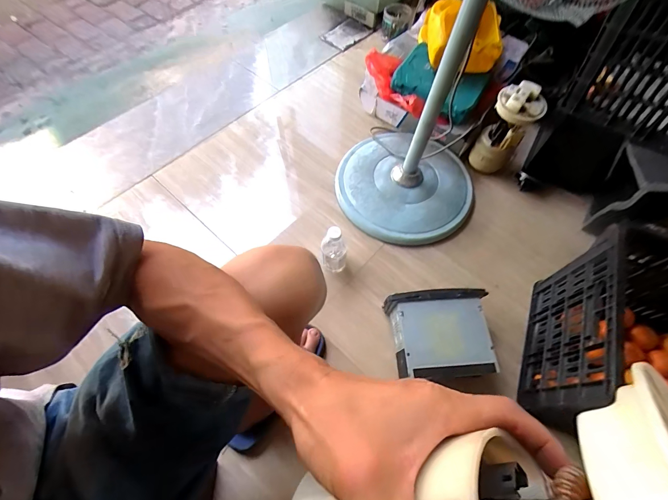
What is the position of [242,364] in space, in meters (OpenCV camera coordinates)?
(-0.065, 0.081, 0.226)

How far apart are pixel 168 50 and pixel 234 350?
1.452 m

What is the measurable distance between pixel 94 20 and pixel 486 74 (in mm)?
1529

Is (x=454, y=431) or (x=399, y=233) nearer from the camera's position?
(x=454, y=431)

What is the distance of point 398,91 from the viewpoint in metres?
0.872

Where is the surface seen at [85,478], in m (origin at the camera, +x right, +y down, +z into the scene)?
(-0.244, 0.224, 0.313)

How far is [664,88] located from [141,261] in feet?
3.078

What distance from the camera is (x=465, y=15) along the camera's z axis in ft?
1.690

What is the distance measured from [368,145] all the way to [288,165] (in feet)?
0.858

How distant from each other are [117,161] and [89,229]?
0.877 metres

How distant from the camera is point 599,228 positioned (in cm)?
82.0

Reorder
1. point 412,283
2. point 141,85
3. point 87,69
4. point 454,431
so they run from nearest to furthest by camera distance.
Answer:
point 454,431 → point 412,283 → point 141,85 → point 87,69

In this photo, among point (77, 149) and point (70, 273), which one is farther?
point (77, 149)

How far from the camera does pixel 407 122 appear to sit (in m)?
0.992

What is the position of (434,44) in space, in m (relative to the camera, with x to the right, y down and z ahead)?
(0.260, -0.529, 0.820)

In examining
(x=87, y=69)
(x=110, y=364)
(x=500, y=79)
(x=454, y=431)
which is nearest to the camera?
(x=454, y=431)

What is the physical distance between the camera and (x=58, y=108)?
3.387ft

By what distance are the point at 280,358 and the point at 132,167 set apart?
3.290 feet

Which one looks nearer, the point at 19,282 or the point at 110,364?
the point at 19,282

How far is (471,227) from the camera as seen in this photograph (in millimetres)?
889

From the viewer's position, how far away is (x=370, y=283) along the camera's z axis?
816mm

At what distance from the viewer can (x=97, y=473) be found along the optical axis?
318 millimetres

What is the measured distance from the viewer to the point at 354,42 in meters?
1.196
